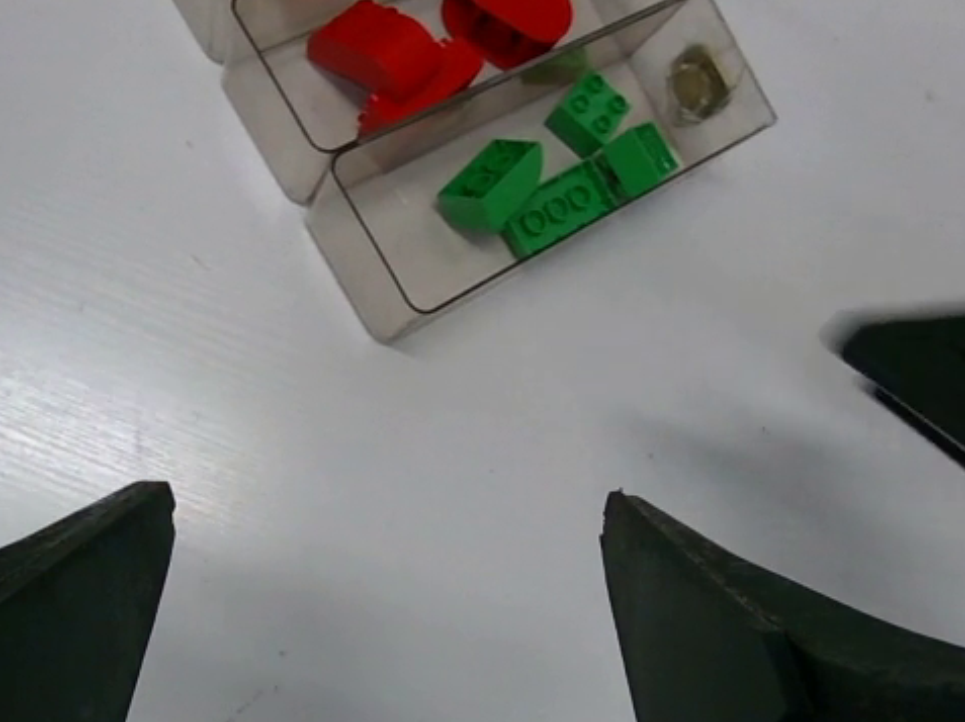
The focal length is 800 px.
State the lateral offset of the green lego near [484, 197] with respect to the gripper tips. Give it in cm. Round it. Digits only. Count right as positive.

+4

State the lateral offset of the green brick near [573, 199] with respect to the gripper tips. Give it in cm. Round it. Digits only. Count right as positive.

+9

How distant is the red plastic toy brick near [371, 45] from the gripper fingertips? Give it in cm. Round it. Digits only.

28

Camera distance of the green lego near [484, 197]? Give it in cm. Round it. Digits only.

38

What is the forward (approach-axis) distance from the jaw tips to the green brick near [573, 199]? Give it in cm. Round it. Digits only.

27

